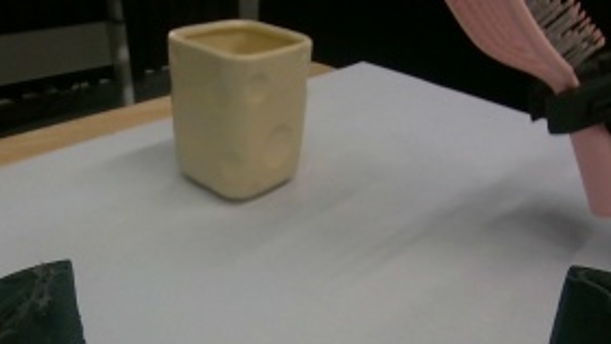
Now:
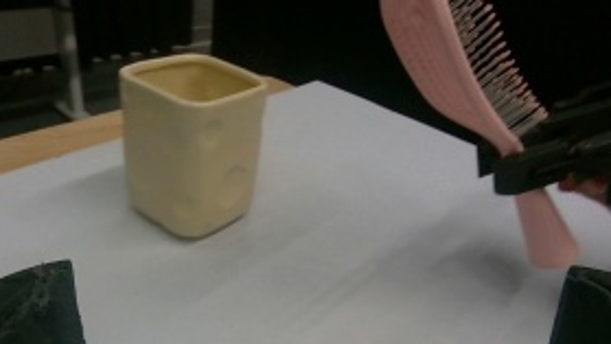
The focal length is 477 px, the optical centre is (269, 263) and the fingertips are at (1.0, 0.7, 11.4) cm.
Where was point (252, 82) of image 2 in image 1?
[296, 40]
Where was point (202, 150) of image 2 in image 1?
[248, 104]
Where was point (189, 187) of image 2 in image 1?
[235, 144]
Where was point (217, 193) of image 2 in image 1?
[264, 152]
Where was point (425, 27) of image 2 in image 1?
out of view
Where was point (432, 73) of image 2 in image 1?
[480, 10]
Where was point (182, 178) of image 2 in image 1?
[229, 136]
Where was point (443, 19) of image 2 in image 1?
out of view
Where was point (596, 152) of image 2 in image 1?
out of view
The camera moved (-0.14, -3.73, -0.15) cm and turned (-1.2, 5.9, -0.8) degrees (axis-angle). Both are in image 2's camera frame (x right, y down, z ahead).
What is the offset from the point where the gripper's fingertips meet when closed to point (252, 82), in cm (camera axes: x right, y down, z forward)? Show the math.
Match in image 1: (296, 40)
Lens distortion: small
Corrected for the turn = (296, 40) rotated by (1.2, -5.9, 0.8) degrees = (250, 28)
Parallax in y = 28 - 82 = -54 px
Pixels from centre = 28 - 263 = -235 px
Depth = (focal length * move down - pixels from centre * move ahead) / parallax = (477 * (-3.73) - (-235) * (-0.15)) / (-54) = (-1779.21 - 35.25) / (-54) = -1814.46 / (-54) = 33.6 cm
Right of the camera = (x - centre x) * depth / focal length = (252 - 269) * 33.6 / 477 = -1.2 cm
Down from the camera = (y - centre y) * depth / focal length = (82 - 263) * 33.6 / 477 = -12.7 cm
From the fingertips = (right, down, depth) - fingertips = (-1.2, -12.7, 33.6) - (1.0, 0.7, 11.4) = (-2.2, -13.4, 22.2) cm
Between the fingers? no
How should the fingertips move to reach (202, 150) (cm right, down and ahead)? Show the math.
Match in image 1: (248, 104)
Lens distortion: small
Corrected for the turn = (248, 104) rotated by (1.2, -5.9, 0.8) degrees = (200, 91)
Parallax in y = 91 - 150 = -59 px
Pixels from centre = 91 - 263 = -172 px
Depth = (focal length * move down - pixels from centre * move ahead) / parallax = (477 * (-3.73) - (-172) * (-0.15)) / (-59) = (-1779.21 - 25.8) / (-59) = -1805.01 / (-59) = 30.6 cm
Right of the camera = (x - centre x) * depth / focal length = (202 - 269) * 30.6 / 477 = -4.3 cm
Down from the camera = (y - centre y) * depth / focal length = (150 - 263) * 30.6 / 477 = -7.2 cm
From the fingertips = (right, down, depth) - fingertips = (-4.3, -7.2, 30.6) - (1.0, 0.7, 11.4) = (-5.3, -7.9, 19.2) cm
Between the fingers? no
